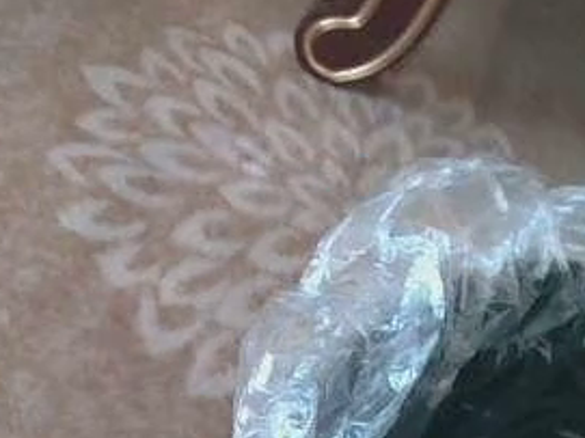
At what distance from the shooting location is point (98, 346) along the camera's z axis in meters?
0.476

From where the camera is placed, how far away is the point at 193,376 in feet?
1.607

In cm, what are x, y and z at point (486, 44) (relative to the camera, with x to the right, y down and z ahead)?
(19.5, -17.6, 91.7)

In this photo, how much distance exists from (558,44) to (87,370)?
713 mm

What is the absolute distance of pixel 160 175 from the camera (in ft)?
1.941

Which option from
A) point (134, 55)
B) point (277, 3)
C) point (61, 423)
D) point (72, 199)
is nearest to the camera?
point (61, 423)

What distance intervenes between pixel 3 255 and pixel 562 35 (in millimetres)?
729

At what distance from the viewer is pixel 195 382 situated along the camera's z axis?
487 mm

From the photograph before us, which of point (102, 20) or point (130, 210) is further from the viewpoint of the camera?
point (102, 20)

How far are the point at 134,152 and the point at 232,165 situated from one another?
2.91 inches

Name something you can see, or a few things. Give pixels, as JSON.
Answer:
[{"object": "clear liner", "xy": [368, 346]}]

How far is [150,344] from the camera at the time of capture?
1.616 feet

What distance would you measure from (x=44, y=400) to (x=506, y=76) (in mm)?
612

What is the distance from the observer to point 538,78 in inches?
35.95

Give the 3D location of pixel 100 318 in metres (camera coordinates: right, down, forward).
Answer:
(-0.113, 0.058, 0.489)

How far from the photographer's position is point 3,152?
54.5 cm

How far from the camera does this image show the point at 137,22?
0.698m
